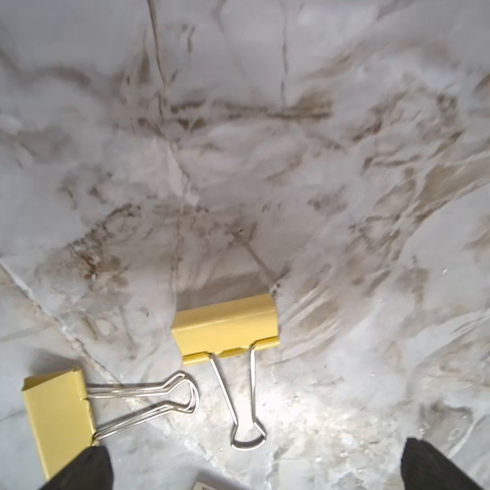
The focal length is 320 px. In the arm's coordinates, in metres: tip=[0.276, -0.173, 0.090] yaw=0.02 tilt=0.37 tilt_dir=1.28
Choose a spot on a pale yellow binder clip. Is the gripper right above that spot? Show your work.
Pale yellow binder clip: pixel (229, 328)
Spot straight below the gripper: (239, 358)
Offset right in the image: about -0.005 m
Offset up in the image: about 0.019 m
Image right, in the arm's axes = (cos(yaw), sin(yaw)) = (cos(0.02), sin(0.02)) = (1.000, 0.020)
Image up, in the arm's axes = (-sin(yaw), cos(yaw)) = (-0.020, 1.000)
Move = offset right * image right + offset up * image up = -0.005 * (1.000, 0.020) + 0.019 * (-0.020, 1.000) = (-0.005, 0.019) m
New position = tip + move = (0.276, -0.173) + (-0.005, 0.019) = (0.271, -0.154) m
Length of the move = sqrt((-0.005)^2 + 0.019^2) = 0.01965 m
Lined up (within 0.02 m)? 0.01965 < 0.02, so yes
